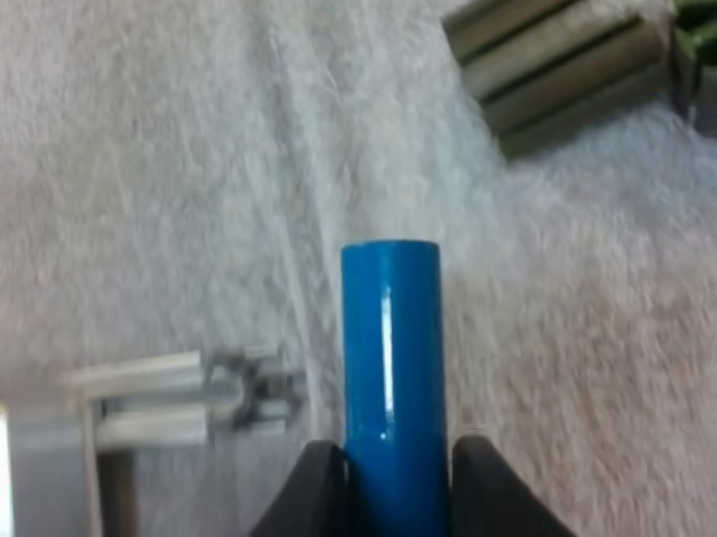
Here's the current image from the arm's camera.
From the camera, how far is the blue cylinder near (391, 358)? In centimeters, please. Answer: 10.0
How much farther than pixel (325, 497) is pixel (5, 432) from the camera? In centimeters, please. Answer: 9.7
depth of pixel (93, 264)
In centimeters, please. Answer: 24.1
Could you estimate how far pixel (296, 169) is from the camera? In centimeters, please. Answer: 21.2
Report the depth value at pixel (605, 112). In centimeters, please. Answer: 16.3
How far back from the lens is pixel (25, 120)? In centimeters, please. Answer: 26.0
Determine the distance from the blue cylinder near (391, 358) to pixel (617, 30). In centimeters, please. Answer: 9.6
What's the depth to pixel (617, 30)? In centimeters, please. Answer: 14.8
